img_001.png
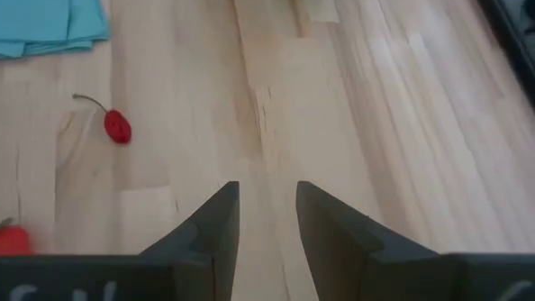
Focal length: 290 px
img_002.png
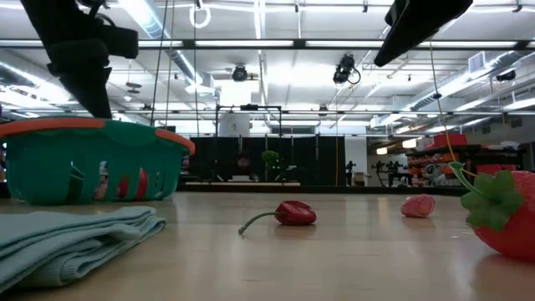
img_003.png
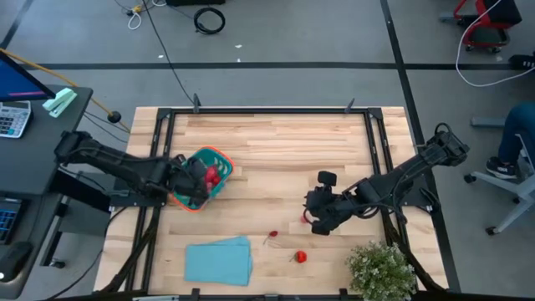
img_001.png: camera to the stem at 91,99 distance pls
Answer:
10.8 inches
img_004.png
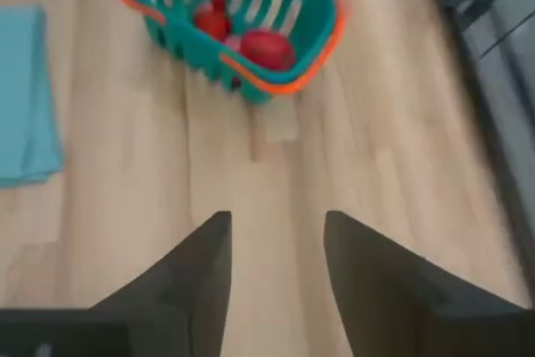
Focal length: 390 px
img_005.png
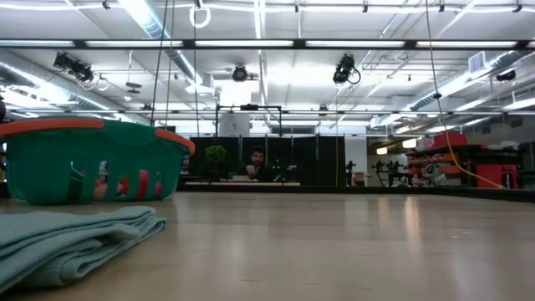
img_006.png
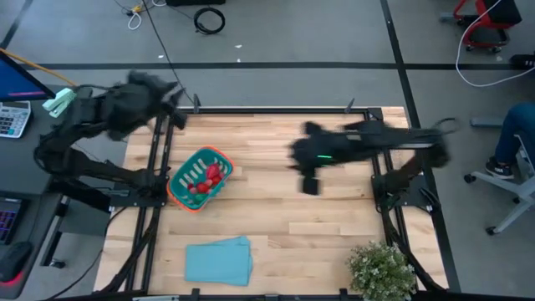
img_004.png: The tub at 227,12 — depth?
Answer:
19.8 inches
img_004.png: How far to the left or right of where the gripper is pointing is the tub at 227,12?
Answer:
1.5 inches to the left
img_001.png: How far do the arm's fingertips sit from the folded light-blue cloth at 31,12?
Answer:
12.3 inches
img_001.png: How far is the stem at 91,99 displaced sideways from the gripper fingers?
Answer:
6.2 inches to the left
